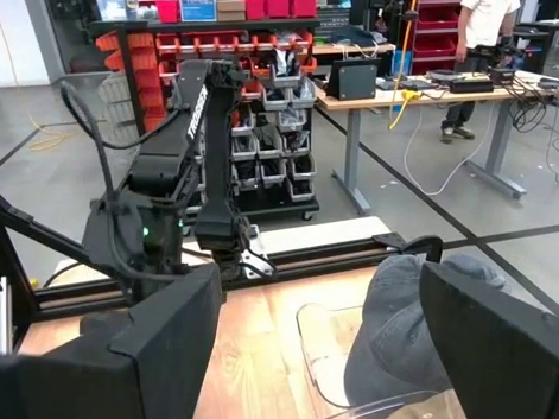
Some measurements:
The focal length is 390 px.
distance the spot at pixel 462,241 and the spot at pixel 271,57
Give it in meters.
1.57 m or so.
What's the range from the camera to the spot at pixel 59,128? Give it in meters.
Around 4.42 m.
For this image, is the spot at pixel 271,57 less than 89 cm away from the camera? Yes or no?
no
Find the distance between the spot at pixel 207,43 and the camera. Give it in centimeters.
Depth: 206 cm.
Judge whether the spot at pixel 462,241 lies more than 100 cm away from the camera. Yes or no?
yes
